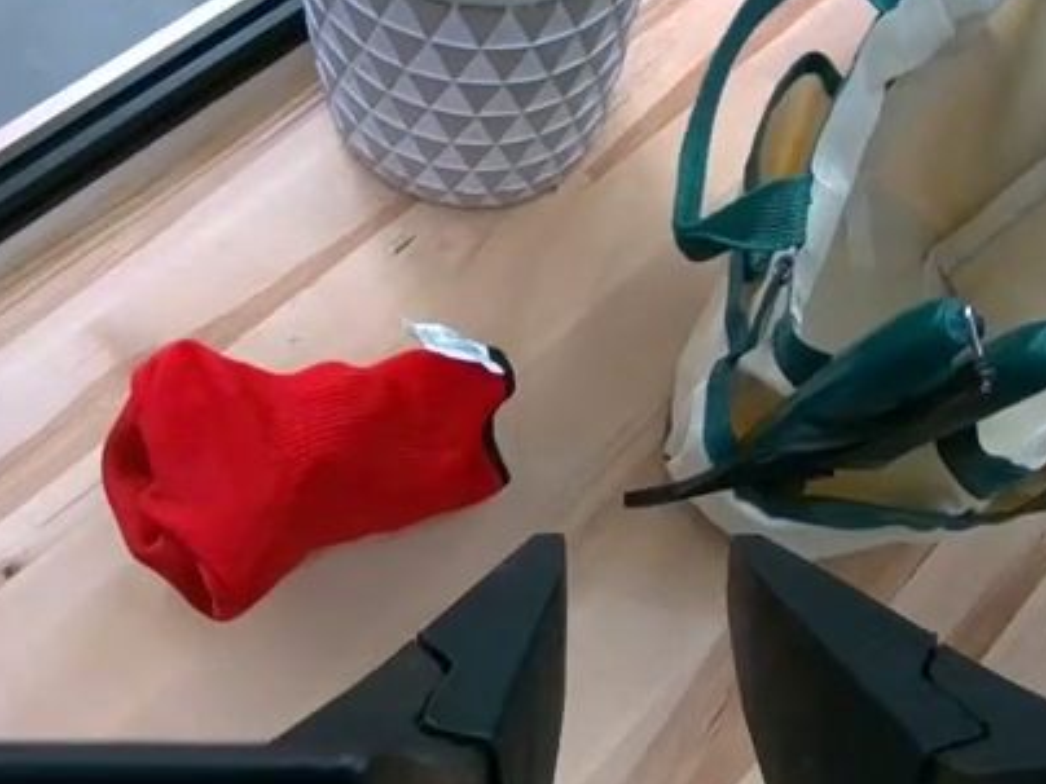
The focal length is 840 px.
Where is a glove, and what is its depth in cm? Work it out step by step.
Position in the image: (296, 472)
Endpoints: (117, 521), (484, 347)
Size in pixels = √((484 - 117)² + (521 - 347)²) = 406 px
Actual size ≈ 13.3 cm
Distance = focal length × actual size / size in pixels = 840 × 13.3 / 406 = 27.5 cm
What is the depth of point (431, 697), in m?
0.07
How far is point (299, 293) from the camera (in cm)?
35.4
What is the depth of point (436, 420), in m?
0.29
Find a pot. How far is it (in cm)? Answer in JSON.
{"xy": [475, 60], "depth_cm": 28.0}
